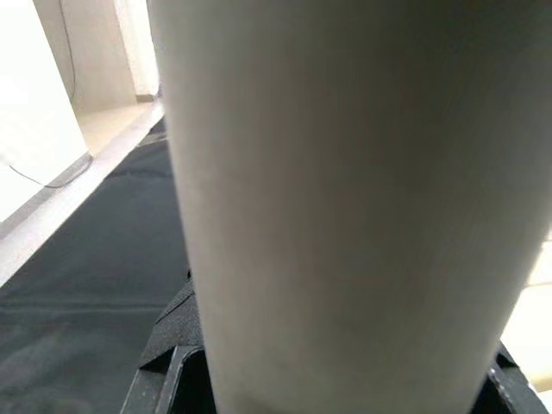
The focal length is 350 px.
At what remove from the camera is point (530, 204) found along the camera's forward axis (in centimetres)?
4.4

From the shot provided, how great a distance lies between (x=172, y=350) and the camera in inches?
2.58

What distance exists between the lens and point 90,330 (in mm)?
243

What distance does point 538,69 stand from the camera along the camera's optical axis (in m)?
0.038

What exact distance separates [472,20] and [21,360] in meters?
0.293

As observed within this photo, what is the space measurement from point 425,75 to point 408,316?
3.3 centimetres

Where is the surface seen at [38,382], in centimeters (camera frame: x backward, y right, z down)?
(-21.2, -14.6, 11.1)

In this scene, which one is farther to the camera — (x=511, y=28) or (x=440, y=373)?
(x=440, y=373)

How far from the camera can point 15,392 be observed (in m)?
0.208

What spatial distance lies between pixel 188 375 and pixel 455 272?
5.0cm

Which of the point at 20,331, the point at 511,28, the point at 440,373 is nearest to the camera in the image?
the point at 511,28

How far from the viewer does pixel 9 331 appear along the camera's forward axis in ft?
0.810

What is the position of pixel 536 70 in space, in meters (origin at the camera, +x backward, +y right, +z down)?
(-0.038, 0.029, -0.015)

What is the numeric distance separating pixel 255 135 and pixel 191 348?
0.044 meters

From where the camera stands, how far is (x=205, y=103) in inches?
1.73

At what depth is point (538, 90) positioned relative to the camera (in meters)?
0.039

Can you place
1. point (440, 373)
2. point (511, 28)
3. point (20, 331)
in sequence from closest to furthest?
point (511, 28), point (440, 373), point (20, 331)

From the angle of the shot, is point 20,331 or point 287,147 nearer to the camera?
point 287,147

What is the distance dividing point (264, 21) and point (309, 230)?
0.025 metres

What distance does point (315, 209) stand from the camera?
44 mm

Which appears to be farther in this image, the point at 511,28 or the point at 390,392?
the point at 390,392

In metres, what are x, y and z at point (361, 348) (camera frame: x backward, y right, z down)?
(-0.053, 0.013, 0.022)
